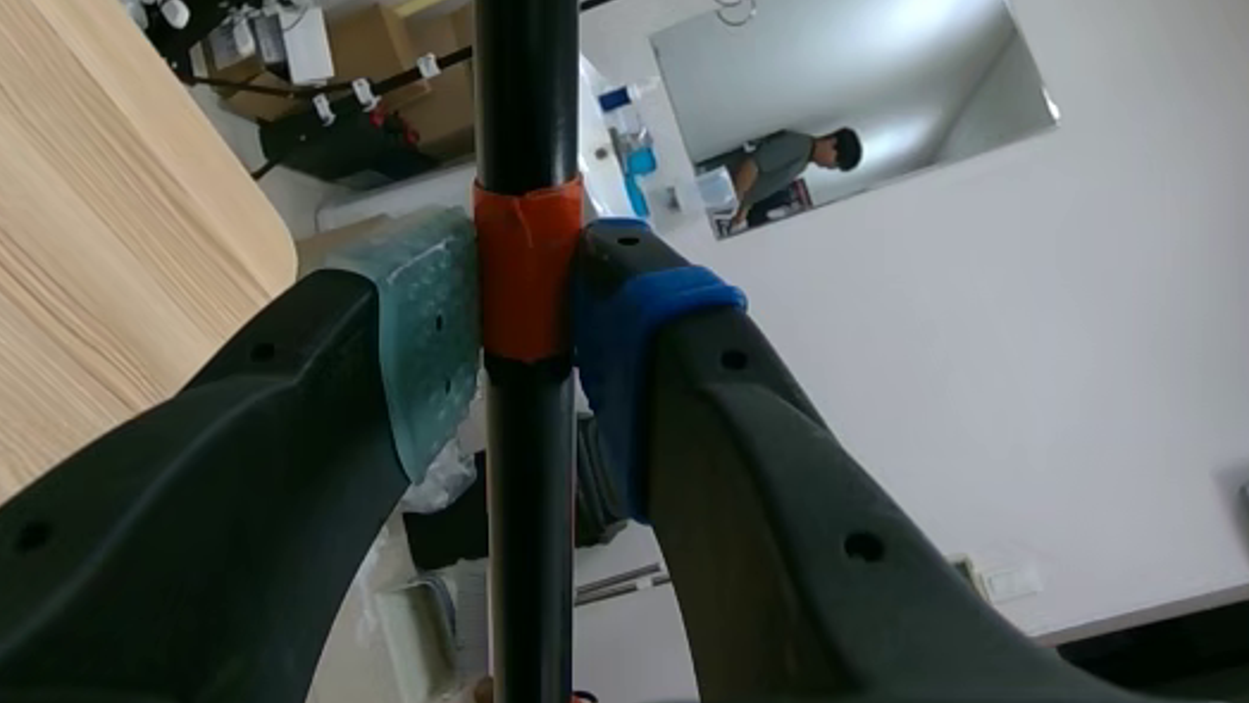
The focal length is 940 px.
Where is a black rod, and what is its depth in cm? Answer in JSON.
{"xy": [523, 13], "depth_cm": 10.6}
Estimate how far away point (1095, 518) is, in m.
2.387
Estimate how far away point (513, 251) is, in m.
0.116
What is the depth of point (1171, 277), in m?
2.399
